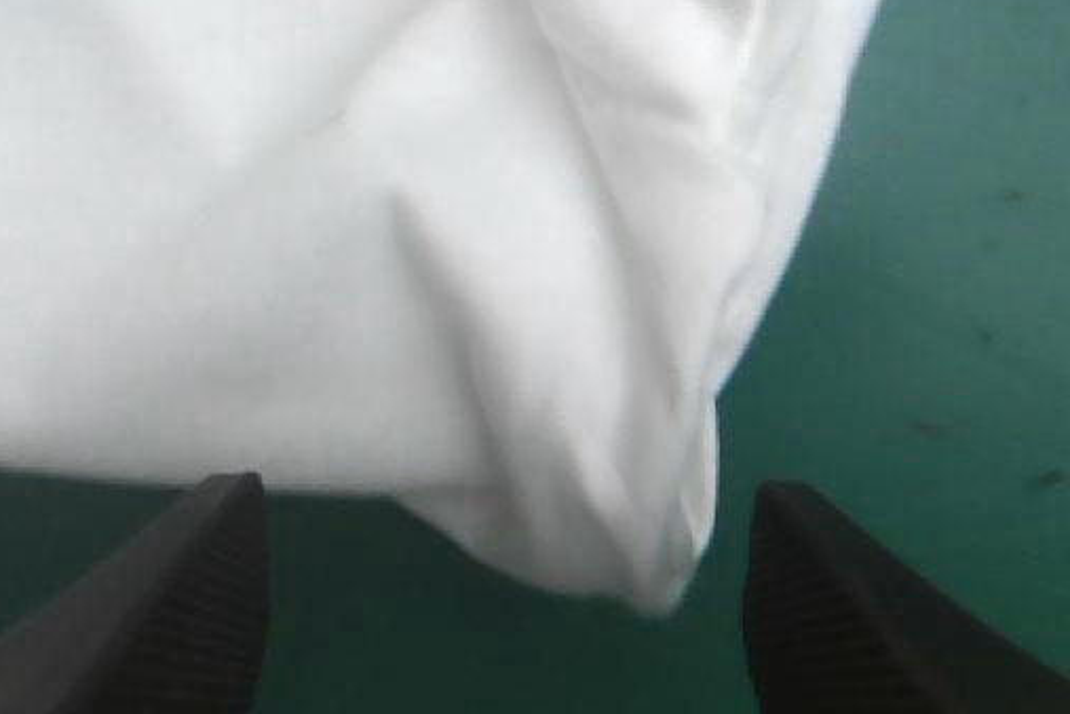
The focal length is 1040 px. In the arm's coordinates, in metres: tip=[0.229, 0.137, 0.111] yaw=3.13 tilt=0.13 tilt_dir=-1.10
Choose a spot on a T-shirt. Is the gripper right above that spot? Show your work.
T-shirt: pixel (646, 539)
Spot straight below the gripper: (516, 473)
Gap right in the image ≈ 0.018 m
Gap up in the image ≈ -0.009 m
Image right, in the arm's axes = (cos(yaw), sin(yaw)) = (cos(3.13), sin(3.13)) = (-1.000, 0.012)
Image up, in the arm's axes = (-sin(yaw), cos(yaw)) = (-0.012, -1.000)
Move = gap right × image right + gap up × image up = 0.018 × (-1.000, 0.012) + (-0.009) × (-0.012, -1.000) = (-0.018, 0.009) m
Target = tip + move = (0.229, 0.137) + (-0.018, 0.009) = (0.211, 0.146) m
Distance to move = √((-0.018)² + 0.009²) = 0.02012 m
Lined up (within 0.02 m)? 0.02012 ≥ 0.02, so no
